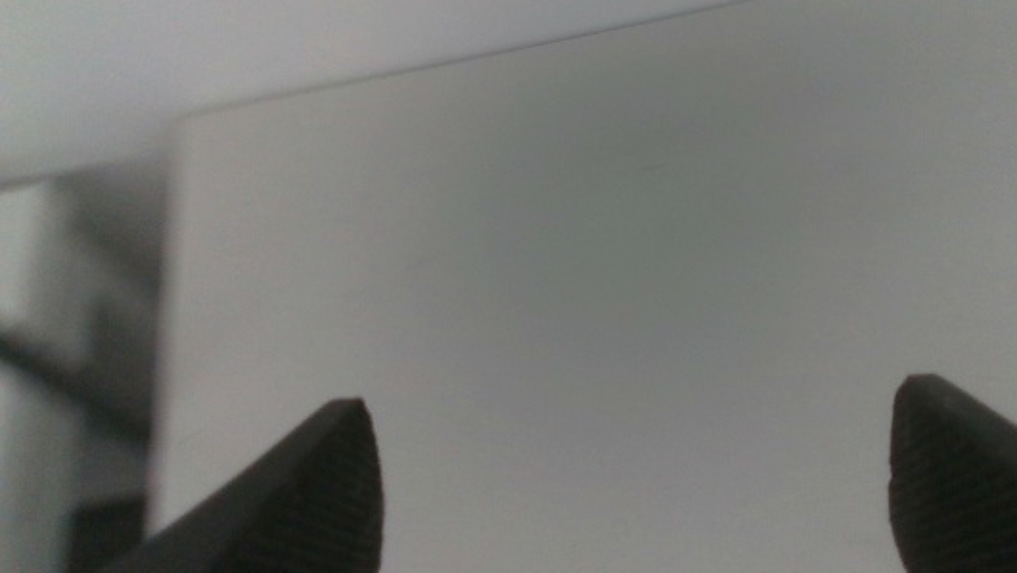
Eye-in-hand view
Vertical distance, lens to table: 42 cm
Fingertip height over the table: 30 cm
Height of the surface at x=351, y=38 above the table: 4 cm
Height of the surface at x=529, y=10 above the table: 3 cm
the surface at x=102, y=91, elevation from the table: 3 cm
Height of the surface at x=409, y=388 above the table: 0 cm
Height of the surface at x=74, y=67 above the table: 6 cm
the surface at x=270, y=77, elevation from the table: 2 cm
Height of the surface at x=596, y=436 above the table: 0 cm
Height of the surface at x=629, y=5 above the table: 2 cm
